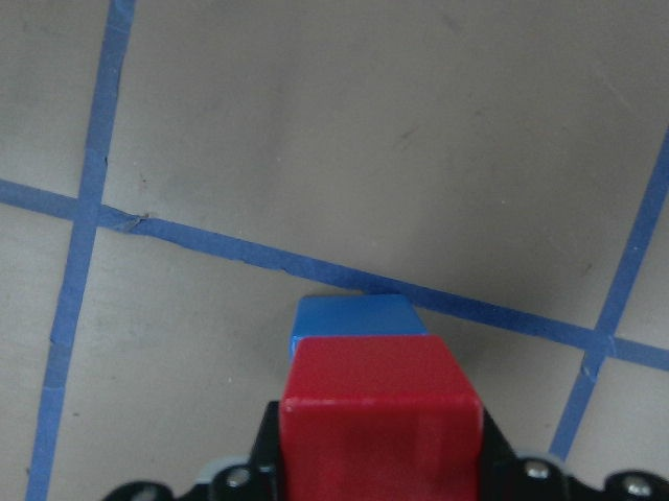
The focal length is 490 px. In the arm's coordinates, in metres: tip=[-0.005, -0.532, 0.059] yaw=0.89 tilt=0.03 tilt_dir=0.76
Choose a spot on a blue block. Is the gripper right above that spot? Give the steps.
Blue block: pixel (354, 316)
Where the gripper would land: (372, 425)
Offset right in the image ≈ -0.003 m
Offset up in the image ≈ 0.028 m
Image right, in the arm's axes = (cos(yaw), sin(yaw)) = (cos(0.89), sin(0.89)) = (0.629, 0.777)
Image up, in the arm's axes = (-sin(yaw), cos(yaw)) = (-0.777, 0.629)
Move = offset right × image right + offset up × image up = -0.003 × (0.629, 0.777) + 0.028 × (-0.777, 0.629) = (-0.024, 0.015) m
Goal = tip + move = (-0.005, -0.532) + (-0.024, 0.015) = (-0.029, -0.517) m
Length of the move = √((-0.024)² + 0.015²) = 0.028 m
Lined up (within 0.02 m)? 0.028 ≥ 0.02, so no
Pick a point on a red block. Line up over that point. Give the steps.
Red block: pixel (382, 419)
Where the gripper would land: (372, 425)
Offset right in the image ≈ 0.000 m
Offset up in the image ≈ 0.018 m
Image right, in the arm's axes = (cos(yaw), sin(yaw)) = (cos(0.89), sin(0.89)) = (0.629, 0.777)
Image up, in the arm's axes = (-sin(yaw), cos(yaw)) = (-0.777, 0.629)
Move = offset right × image right + offset up × image up = 0.000 × (0.629, 0.777) + 0.018 × (-0.777, 0.629) = (-0.014, 0.011) m
Goal = tip + move = (-0.005, -0.532) + (-0.014, 0.011) = (-0.019, -0.521) m
Length of the move = √((-0.014)² + 0.011²) = 0.018 m
Lined up before the move (within 0.02 m)? 0.018 < 0.02, so yes
